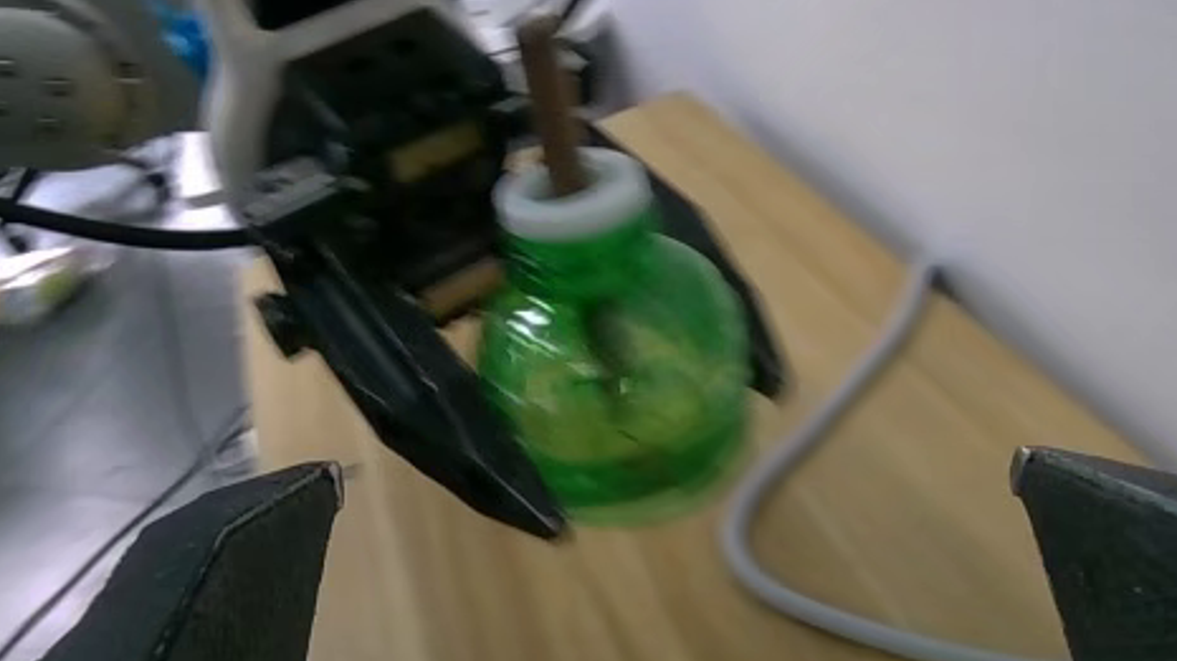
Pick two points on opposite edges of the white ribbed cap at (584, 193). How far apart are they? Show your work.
Real size ≈ 2.3 cm
Edges: (500, 222), (644, 174)
Size in pixels = sqrt((644 - 500)^2 + (222 - 174)^2) = 152 px
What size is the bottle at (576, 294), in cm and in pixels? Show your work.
Real size ≈ 6.3 cm
Edges: (501, 183), (709, 492)
Size in pixels = sqrt((709 - 501)^2 + (492 - 183)^2) = 372 px
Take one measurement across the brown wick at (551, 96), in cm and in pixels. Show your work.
Real size ≈ 2.7 cm
Edges: (534, 16), (573, 194)
Size in pixels = sqrt((573 - 534)^2 + (194 - 16)^2) = 182 px
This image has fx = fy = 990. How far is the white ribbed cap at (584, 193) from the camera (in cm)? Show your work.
Depth = focal length * real size / size in pixels = 990 * 2.3 / 152 = 15.0 cm
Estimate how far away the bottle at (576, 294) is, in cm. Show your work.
Depth = focal length * real size / size in pixels = 990 * 6.3 / 372 = 16.8 cm
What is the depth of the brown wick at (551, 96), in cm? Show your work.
Depth = focal length * real size / size in pixels = 990 * 2.7 / 182 = 14.7 cm
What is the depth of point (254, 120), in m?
0.21
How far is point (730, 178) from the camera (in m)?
0.55
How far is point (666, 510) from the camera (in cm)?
17.2
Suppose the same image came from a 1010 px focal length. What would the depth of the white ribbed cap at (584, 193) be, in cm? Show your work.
Depth = focal length * real size / size in pixels = 1010 * 2.3 / 152 = 15.3 cm
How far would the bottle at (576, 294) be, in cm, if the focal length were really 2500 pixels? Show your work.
Depth = focal length * real size / size in pixels = 2500 * 6.3 / 372 = 42.3 cm
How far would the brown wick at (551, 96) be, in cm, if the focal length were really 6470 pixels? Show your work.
Depth = focal length * real size / size in pixels = 6470 * 2.7 / 182 = 96.0 cm
